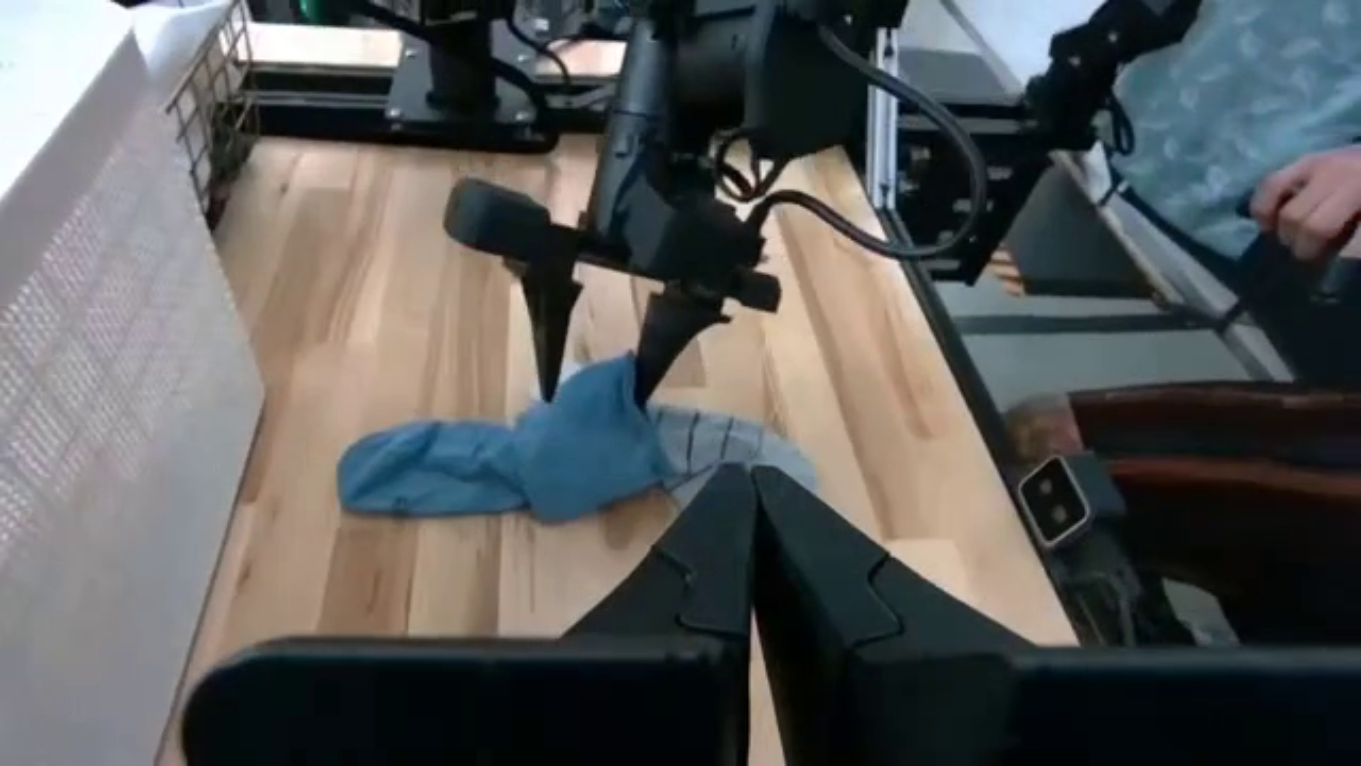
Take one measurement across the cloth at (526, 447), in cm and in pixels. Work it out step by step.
Actual span ≈ 23.4 cm
Endpoints: (338, 472), (739, 419)
Apparent span = √((739 - 338)² + (472 - 419)²) = 404 px
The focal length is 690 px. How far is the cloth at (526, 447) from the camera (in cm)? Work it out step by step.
Depth = focal length · actual span / apparent span = 690 · 23.4 / 404 = 40.0 cm
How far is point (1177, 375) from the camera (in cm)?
183.6
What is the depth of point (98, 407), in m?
0.246
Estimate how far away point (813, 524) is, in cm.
8.4
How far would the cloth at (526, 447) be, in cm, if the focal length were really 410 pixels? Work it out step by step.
Depth = focal length · actual span / apparent span = 410 · 23.4 / 404 = 23.7 cm
